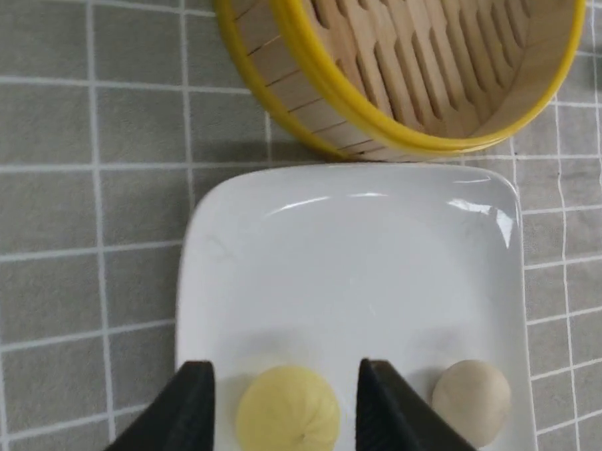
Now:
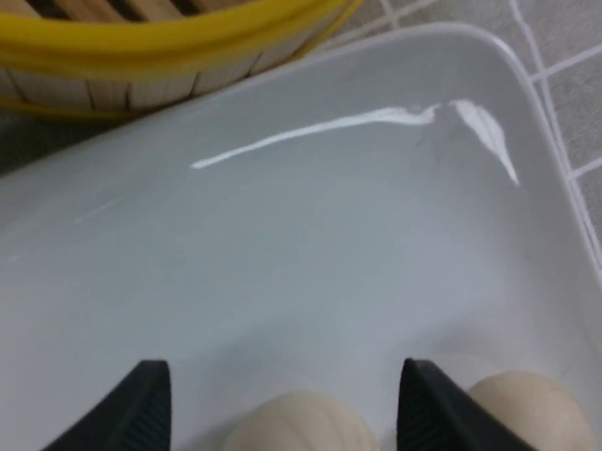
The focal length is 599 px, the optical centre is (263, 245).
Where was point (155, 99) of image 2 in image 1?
[371, 157]
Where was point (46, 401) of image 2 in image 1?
[264, 283]
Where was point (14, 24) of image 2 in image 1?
[376, 111]
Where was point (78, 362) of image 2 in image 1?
[284, 269]
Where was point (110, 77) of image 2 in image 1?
[388, 142]
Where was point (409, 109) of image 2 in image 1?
[465, 204]
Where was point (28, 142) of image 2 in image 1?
[293, 151]
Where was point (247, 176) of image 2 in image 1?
[385, 207]
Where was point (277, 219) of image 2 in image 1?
[390, 235]
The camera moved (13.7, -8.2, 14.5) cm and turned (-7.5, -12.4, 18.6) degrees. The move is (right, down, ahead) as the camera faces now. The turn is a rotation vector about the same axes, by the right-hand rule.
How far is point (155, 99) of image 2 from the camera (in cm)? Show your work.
Match in image 1: (371, 157)
Lens distortion: small
Without the rotation = (371, 157) rotated by (7.5, 12.4, -18.6) degrees = (465, 13)
Shift in x = 465 - 155 = 310 px
Pixels from centre = 465 - 263 = 202 px
Depth = (focal length * move right - pixels from centre * move ahead) / shift = (599 * 13.7 - 202 * 14.5) / 310 = (8206.3 - 2929) / 310 = 5277.3 / 310 = 17.0 cm
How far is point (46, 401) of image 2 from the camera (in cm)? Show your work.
Match in image 1: (264, 283)
Lens distortion: small
Without the rotation = (264, 283) rotated by (7.5, 12.4, -18.6) degrees = (393, 182)
Shift in x = 393 - 46 = 347 px
Pixels from centre = 393 - 263 = 130 px
Depth = (focal length * move right - pixels from centre * move ahead) / shift = (599 * 13.7 - 130 * 14.5) / 347 = (8206.3 - 1885) / 347 = 6321.3 / 347 = 18.2 cm
